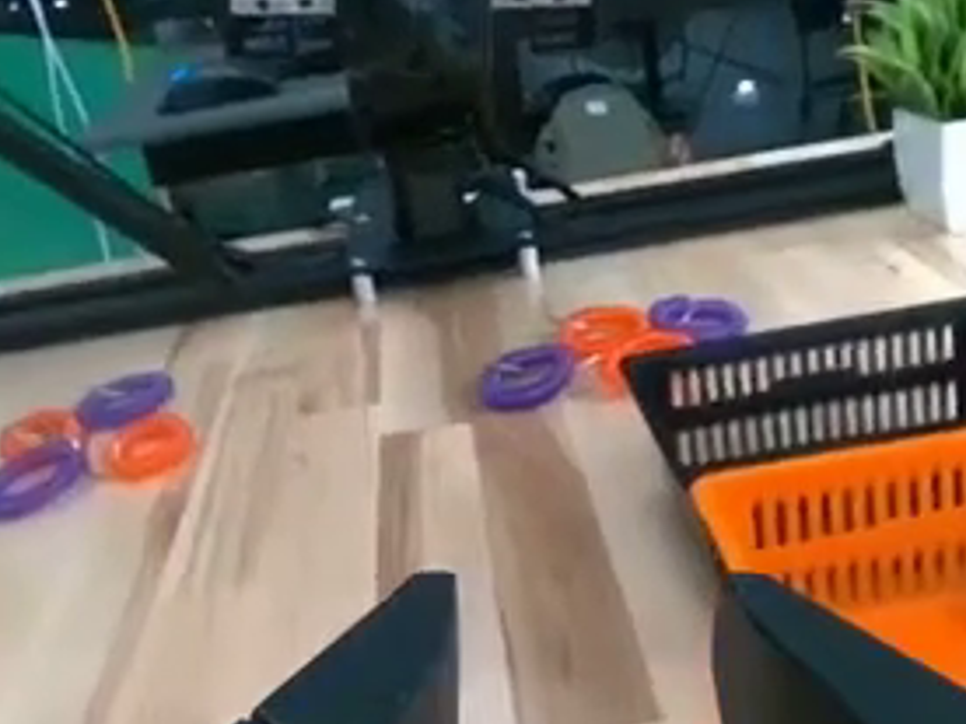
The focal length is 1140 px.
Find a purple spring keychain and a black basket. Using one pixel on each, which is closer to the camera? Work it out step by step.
Purple spring keychain: pixel (526, 379), depth ≈ 56.3 cm
Black basket: pixel (922, 368), depth ≈ 44.8 cm
Compare the depths: 44.8 < 56.3
Closer to the camera: black basket
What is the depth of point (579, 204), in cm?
76.9
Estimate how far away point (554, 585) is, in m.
0.408
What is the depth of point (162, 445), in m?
0.553
